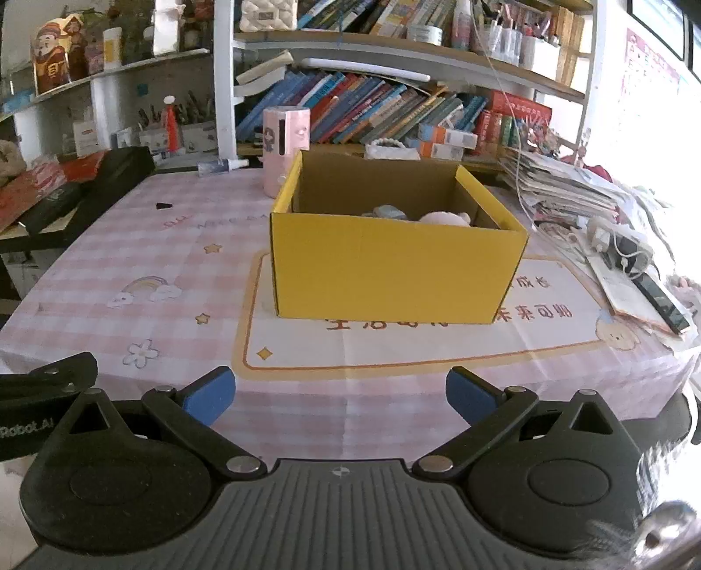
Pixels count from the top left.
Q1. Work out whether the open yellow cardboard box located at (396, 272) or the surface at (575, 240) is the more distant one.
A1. The surface at (575, 240)

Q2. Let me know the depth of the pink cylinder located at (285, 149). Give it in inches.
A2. 19.6 in

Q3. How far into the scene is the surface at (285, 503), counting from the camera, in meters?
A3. 0.046 m

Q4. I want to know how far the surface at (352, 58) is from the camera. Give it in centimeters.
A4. 67.2 cm

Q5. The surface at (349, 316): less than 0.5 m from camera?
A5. Yes

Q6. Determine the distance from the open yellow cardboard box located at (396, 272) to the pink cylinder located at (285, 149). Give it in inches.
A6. 13.0 in

